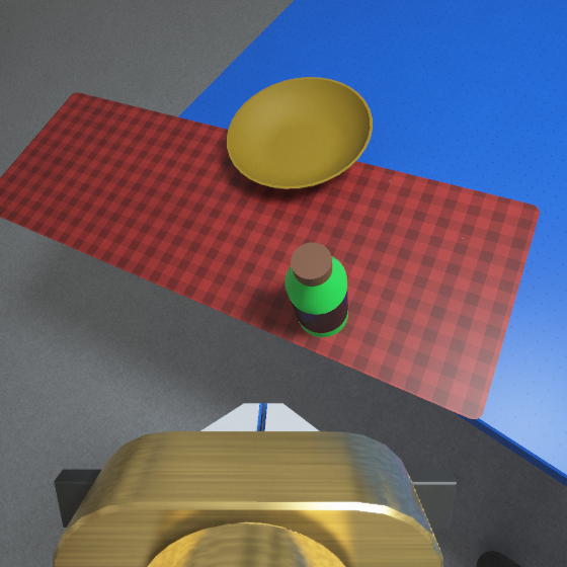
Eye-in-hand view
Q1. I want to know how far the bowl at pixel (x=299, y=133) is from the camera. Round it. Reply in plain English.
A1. Around 47 cm.

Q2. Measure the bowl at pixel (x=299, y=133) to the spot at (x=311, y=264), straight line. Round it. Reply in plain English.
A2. 27 cm

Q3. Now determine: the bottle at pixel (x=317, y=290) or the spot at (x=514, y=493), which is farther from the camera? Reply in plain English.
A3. My answer is the spot at (x=514, y=493).

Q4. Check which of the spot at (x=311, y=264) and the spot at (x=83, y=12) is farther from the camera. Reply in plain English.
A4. The spot at (x=83, y=12) is farther.

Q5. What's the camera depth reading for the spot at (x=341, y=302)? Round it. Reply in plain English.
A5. Depth: 31 cm.

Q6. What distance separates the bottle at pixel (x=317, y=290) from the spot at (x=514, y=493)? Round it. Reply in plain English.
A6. Close to 100 cm.

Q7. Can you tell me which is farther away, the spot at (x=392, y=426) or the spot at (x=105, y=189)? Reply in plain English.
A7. The spot at (x=392, y=426) is the farther one.

